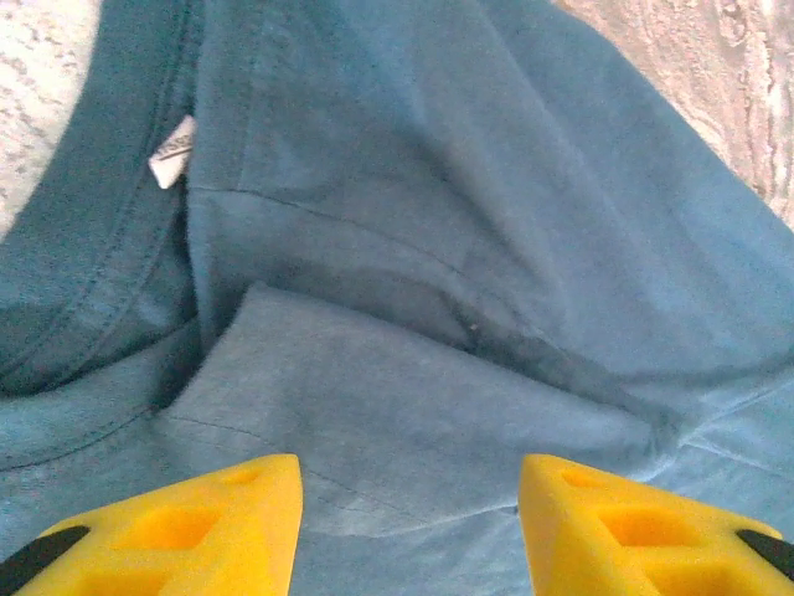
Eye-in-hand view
Question: If the collar @ [87, 248] tows the sleeve @ [372, 410] behind it, which way is the pair heading in the image, left or right?
Answer: Left

Question: In a horizontally flipped copy of this photo, is the collar @ [87, 248] to the right or left of the sleeve @ [372, 410]?
Answer: Right

